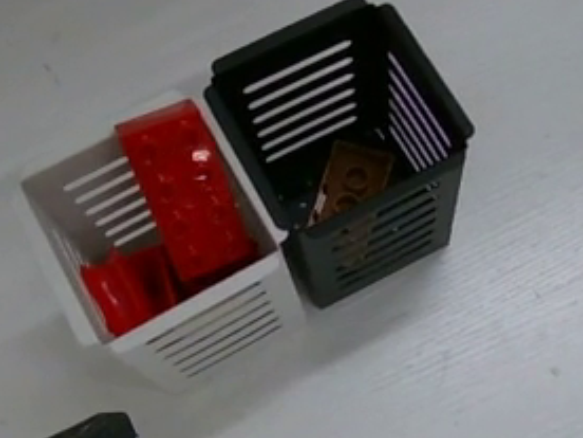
ok so the spot at pixel (x=575, y=261) and the spot at pixel (x=243, y=219), which one is further away from the camera in this shot
Of the spot at pixel (x=575, y=261) and the spot at pixel (x=243, y=219), the more distant from the viewpoint is the spot at pixel (x=575, y=261).

How far is the spot at pixel (x=539, y=350) located from the orange-brown brick at (x=351, y=176) (centimeters)?
The direct distance between the spot at pixel (x=539, y=350) and the orange-brown brick at (x=351, y=176) works out to 12.9cm.

Say how far the spot at pixel (x=575, y=261) is from the spot at pixel (x=328, y=337). Measure in centimeters.
The distance separating the spot at pixel (x=575, y=261) and the spot at pixel (x=328, y=337) is roughly 13.1cm.

Guess how far the orange-brown brick at (x=351, y=176) is from the lens. Measure in centimeters.
Measured from the camera, the orange-brown brick at (x=351, y=176) is 42.9cm away.

Estimate how far from the lens the spot at pixel (x=100, y=295) is. Measure in centimeters.
From the look of it, the spot at pixel (x=100, y=295) is 34.6cm from the camera.

Tell me the distance from the camera to the spot at pixel (x=419, y=314). Measure in centimeters.
From the viewpoint of this photo, the spot at pixel (x=419, y=314) is 40.6cm away.

Less than 22cm from the camera: is that where the spot at pixel (x=495, y=225) is? Answer yes or no.
No

